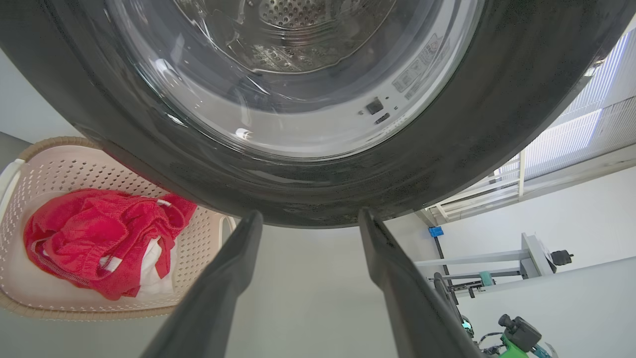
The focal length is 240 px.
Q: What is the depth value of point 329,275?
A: approx. 81 cm
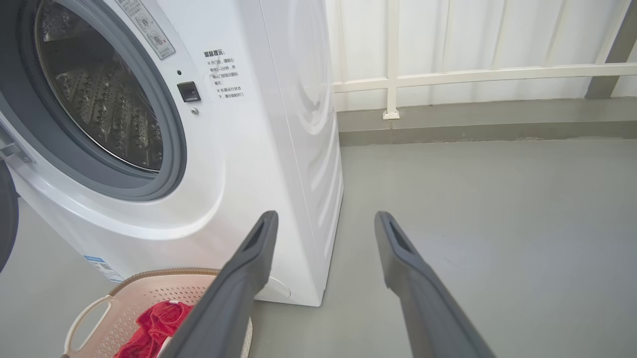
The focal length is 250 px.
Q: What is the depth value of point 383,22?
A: approx. 83 cm
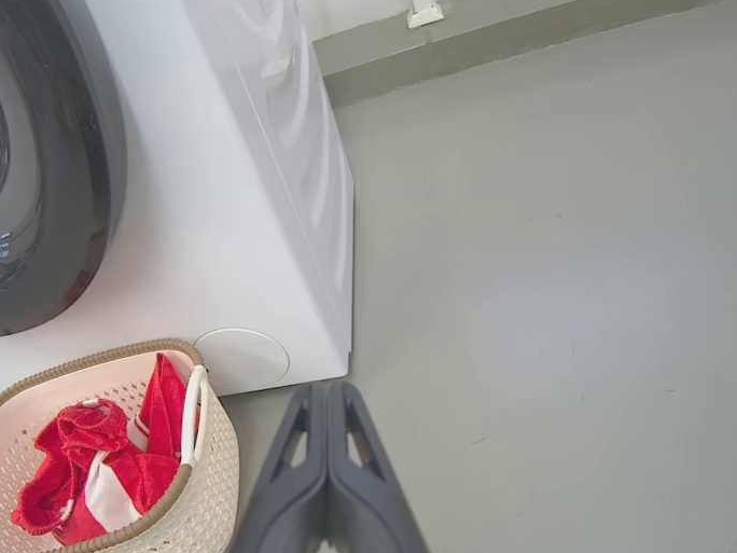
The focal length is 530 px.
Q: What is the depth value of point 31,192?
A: approx. 37 cm
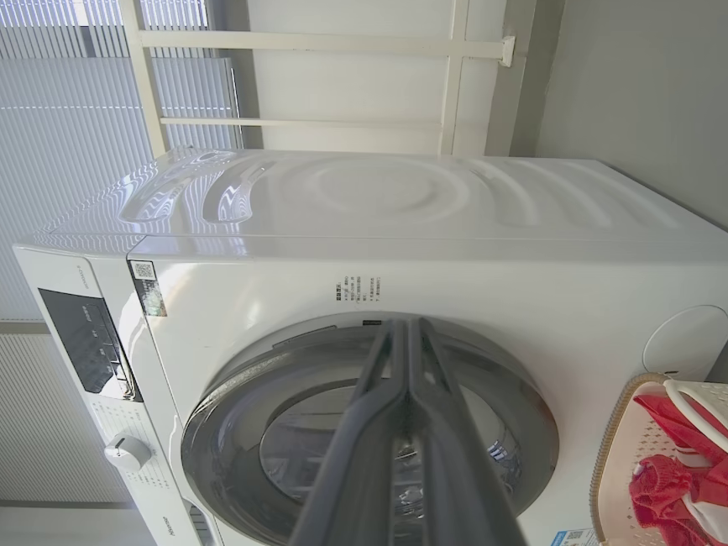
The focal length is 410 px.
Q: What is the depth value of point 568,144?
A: approx. 82 cm
